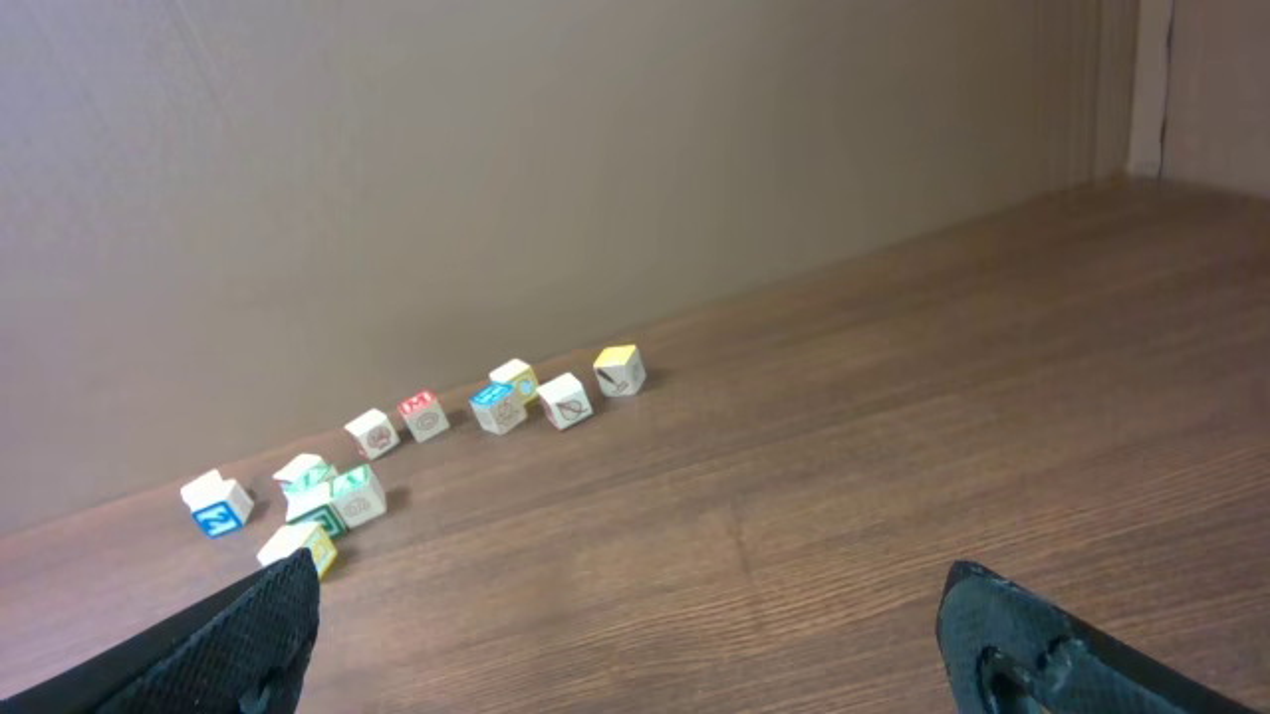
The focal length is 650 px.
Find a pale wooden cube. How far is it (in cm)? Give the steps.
Pixel: (566, 405)
Edge pixels: (554, 379), (576, 423)
Size in pixels = √((576 − 554)² + (423 − 379)²) = 49 px
True size ≈ 3.9 cm
Depth = focal length × true size / size in pixels = 650 × 3.9 / 49 = 51.7 cm
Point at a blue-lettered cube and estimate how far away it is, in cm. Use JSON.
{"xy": [219, 502], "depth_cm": 51.8}
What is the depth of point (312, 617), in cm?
9.4
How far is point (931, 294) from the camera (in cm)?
52.2
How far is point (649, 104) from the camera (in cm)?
55.2
